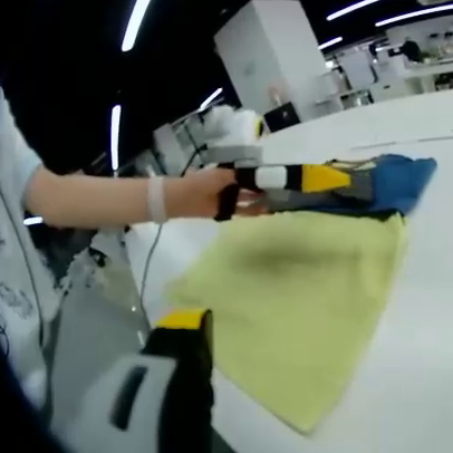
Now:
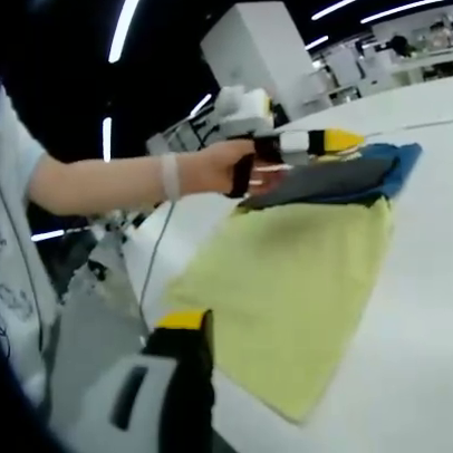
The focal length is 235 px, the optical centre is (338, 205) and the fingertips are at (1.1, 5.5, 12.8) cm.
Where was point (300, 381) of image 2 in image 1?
[309, 392]
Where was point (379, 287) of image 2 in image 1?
[392, 303]
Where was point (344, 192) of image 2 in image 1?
[354, 206]
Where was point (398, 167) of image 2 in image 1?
[413, 182]
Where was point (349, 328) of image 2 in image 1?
[361, 342]
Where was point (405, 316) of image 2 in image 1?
[417, 332]
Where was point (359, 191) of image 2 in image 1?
[371, 205]
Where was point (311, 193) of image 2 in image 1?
[319, 205]
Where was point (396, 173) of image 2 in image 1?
[411, 188]
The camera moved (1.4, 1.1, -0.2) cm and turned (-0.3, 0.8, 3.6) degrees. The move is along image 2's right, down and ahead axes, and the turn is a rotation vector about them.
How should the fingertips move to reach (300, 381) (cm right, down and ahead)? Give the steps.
In image 1: (309, 392)
Lens distortion: too large to triangulate
Depth by eye: about 14.2 cm
Right of the camera: about -2.9 cm
Down from the camera: about 13.5 cm
From the fingertips = (right, down, depth) - fingertips = (-2.9, 13.5, 14.2) - (1.1, 5.5, 12.8) = (-4.0, 8.0, 1.4) cm
Between the fingers? no
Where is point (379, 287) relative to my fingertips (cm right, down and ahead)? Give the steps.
In image 1: (392, 303)
Lens distortion: too large to triangulate
Depth by eye: about 19.4 cm
Right of the camera: about 3.6 cm
Down from the camera: about 7.1 cm
From the fingertips = (right, down, depth) - fingertips = (3.6, 7.1, 19.4) - (1.1, 5.5, 12.8) = (2.5, 1.6, 6.6) cm
Between the fingers? no
